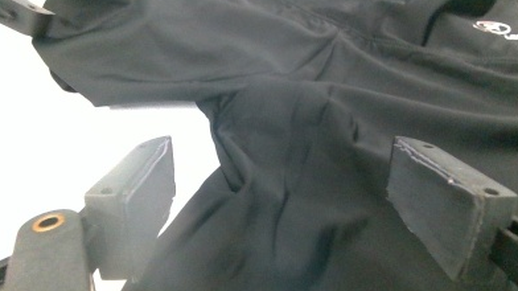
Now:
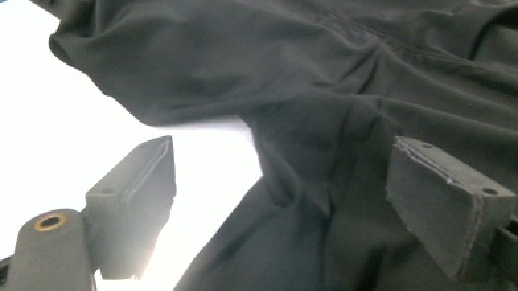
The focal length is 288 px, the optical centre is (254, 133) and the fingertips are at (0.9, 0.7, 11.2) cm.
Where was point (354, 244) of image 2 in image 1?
[307, 224]
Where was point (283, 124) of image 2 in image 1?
[238, 112]
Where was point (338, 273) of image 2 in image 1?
[290, 252]
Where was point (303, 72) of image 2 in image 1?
[261, 62]
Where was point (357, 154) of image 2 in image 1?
[311, 139]
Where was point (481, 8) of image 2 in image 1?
out of view
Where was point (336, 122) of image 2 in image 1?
[289, 108]
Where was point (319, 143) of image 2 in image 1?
[273, 130]
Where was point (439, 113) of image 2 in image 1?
[390, 97]
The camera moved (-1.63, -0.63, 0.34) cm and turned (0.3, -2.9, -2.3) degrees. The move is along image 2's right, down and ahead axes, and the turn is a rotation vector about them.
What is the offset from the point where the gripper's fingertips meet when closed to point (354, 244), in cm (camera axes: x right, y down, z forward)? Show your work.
Same point in image 1: (307, 224)
Lens distortion: small
Without the rotation = (307, 224) rotated by (-0.3, 2.9, 2.3) degrees = (319, 229)
Parallax in x = 319 - 354 = -35 px
Pixels from centre = 319 - 254 = 65 px
Depth = (focal length × move right - pixels from centre × move ahead) / parallax = (288 × (-1.63) - 65 × 0.34) / (-35) = (-469.44 - 22.1) / (-35) = -491.54 / (-35) = 14.0 cm
Right of the camera = (x - centre x) × depth / focal length = (354 - 254) × 14.0 / 288 = 4.9 cm
Down from the camera = (y - centre y) × depth / focal length = (244 - 133) × 14.0 / 288 = 5.4 cm
From the fingertips = (right, down, depth) - fingertips = (4.9, 5.4, 14.0) - (0.9, 0.7, 11.2) = (4.0, 4.7, 2.8) cm
If I closed now, would that point be between the fingertips? no
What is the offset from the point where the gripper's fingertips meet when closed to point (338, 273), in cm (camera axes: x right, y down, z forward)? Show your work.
Same point in image 1: (290, 252)
Lens distortion: small
Without the rotation = (290, 252) rotated by (-0.3, 2.9, 2.3) degrees = (300, 256)
Parallax in x = 300 - 338 = -38 px
Pixels from centre = 300 - 254 = 46 px
Depth = (focal length × move right - pixels from centre × move ahead) / parallax = (288 × (-1.63) - 46 × 0.34) / (-38) = (-469.44 - 15.64) / (-38) = -485.08 / (-38) = 12.8 cm
Right of the camera = (x - centre x) × depth / focal length = (338 - 254) × 12.8 / 288 = 3.7 cm
Down from the camera = (y - centre y) × depth / focal length = (273 - 133) × 12.8 / 288 = 6.2 cm
From the fingertips = (right, down, depth) - fingertips = (3.7, 6.2, 12.8) - (0.9, 0.7, 11.2) = (2.8, 5.5, 1.6) cm
If I closed now, would that point be between the fingertips? no
